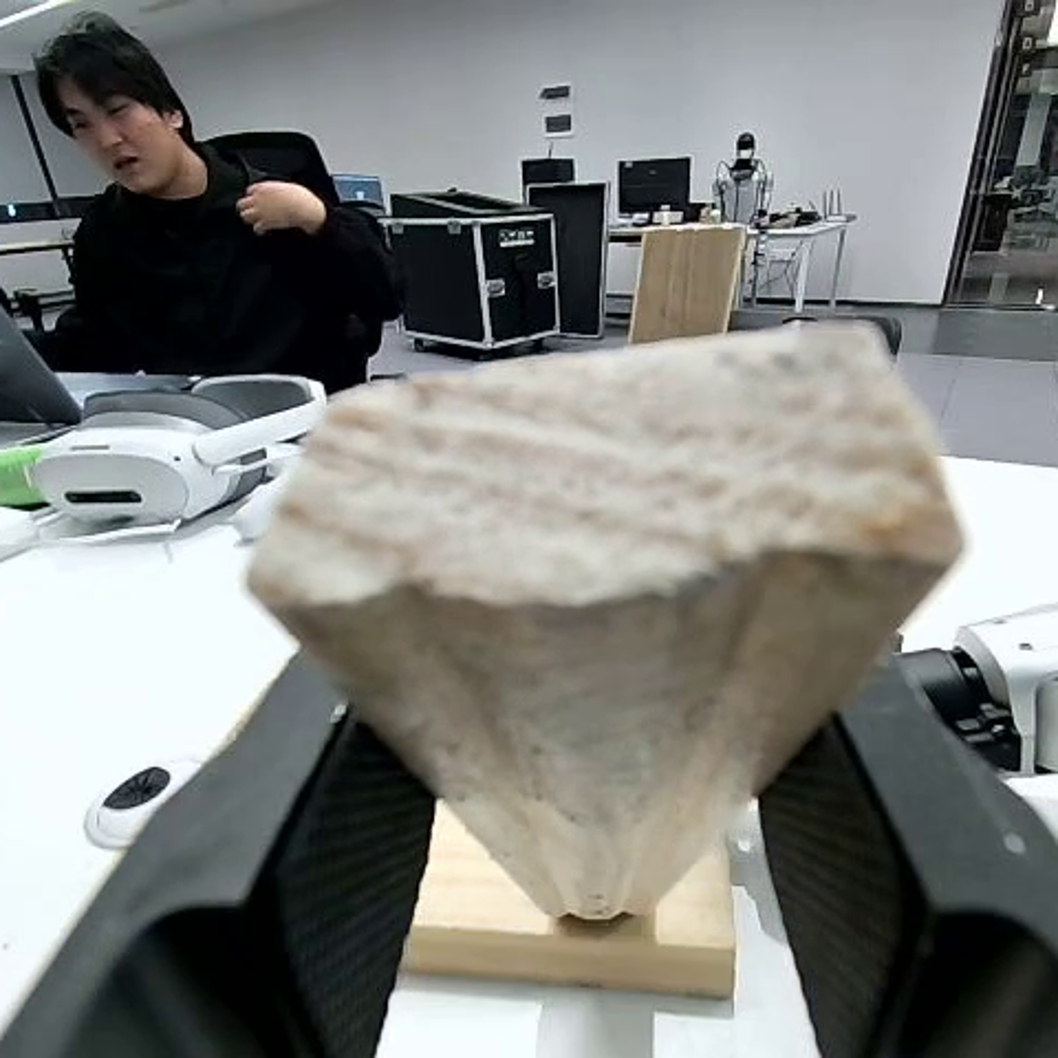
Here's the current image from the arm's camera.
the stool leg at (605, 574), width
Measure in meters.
0.056 m
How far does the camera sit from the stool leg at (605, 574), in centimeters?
4.5 cm
